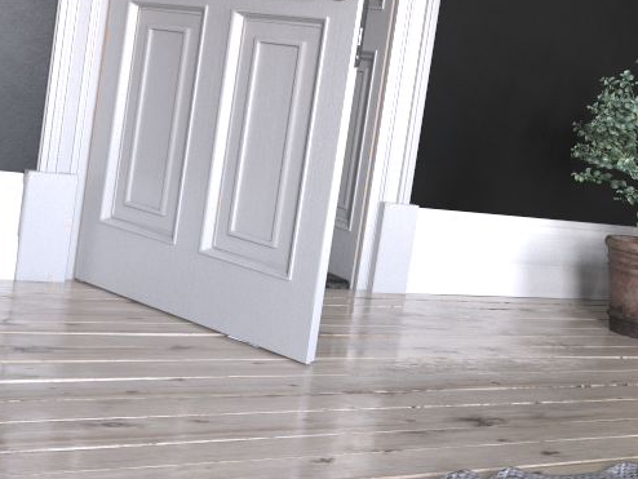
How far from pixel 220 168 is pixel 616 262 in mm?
1592

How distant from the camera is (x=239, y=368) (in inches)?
114

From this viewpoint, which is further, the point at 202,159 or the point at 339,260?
the point at 339,260

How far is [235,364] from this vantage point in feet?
9.62

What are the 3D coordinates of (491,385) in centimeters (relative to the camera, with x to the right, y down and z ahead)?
(46, 39, 307)

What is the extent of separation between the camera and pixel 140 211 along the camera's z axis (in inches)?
139

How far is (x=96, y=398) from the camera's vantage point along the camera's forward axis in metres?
2.50

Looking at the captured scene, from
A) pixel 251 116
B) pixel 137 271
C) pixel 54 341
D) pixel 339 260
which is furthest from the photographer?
pixel 339 260

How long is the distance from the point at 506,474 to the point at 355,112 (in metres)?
2.42

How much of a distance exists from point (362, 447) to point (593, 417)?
30.4 inches

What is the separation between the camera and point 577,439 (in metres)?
2.65

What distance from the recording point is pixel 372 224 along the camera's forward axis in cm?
427

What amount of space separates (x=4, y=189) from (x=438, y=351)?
140 cm

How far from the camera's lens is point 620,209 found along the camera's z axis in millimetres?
4895

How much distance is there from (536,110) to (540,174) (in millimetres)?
270

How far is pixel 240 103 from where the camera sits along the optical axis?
3.23 metres

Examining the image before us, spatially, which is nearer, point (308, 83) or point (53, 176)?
point (308, 83)

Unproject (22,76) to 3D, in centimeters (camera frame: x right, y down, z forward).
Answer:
(-89, -49, 356)

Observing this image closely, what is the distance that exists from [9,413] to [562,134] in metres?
2.93

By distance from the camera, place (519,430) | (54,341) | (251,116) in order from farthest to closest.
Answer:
(251,116) → (54,341) → (519,430)

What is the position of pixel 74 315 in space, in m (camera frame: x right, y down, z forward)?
(-0.67, 0.21, 3.24)

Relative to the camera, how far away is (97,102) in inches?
145

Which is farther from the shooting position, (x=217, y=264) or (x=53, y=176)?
(x=53, y=176)
